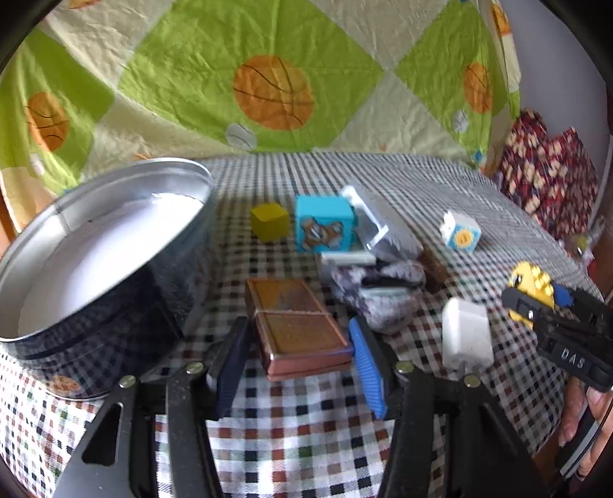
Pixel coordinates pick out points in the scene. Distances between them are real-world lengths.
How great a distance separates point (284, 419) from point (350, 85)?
520mm

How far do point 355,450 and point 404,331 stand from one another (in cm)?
8.6

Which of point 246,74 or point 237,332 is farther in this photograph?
point 246,74

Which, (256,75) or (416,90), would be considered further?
(416,90)

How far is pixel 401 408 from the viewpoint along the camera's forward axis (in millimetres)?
55

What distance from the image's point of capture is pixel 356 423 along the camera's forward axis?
9.8 cm

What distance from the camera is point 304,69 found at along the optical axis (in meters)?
0.350

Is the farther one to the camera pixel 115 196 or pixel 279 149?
pixel 279 149

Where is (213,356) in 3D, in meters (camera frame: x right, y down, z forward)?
(-0.035, 0.040, 0.078)

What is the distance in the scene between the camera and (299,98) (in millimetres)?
389

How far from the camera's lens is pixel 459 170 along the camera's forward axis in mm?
480

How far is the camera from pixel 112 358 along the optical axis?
85mm

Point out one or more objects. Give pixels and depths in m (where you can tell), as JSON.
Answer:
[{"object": "flat brown case", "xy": [299, 327], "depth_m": 0.110}, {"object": "small yellow cube", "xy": [269, 221], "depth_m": 0.209}, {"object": "round metal tin", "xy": [94, 261]}, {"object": "grey mottled pouch", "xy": [378, 296], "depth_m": 0.135}, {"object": "checked tablecloth", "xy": [307, 443], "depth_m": 0.088}]

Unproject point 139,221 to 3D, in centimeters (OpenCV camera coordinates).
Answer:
(-19.7, -3.5, 22.9)

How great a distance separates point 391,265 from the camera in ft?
0.527

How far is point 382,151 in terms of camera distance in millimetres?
515

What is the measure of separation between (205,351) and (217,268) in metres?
0.071

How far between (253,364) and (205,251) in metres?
0.079
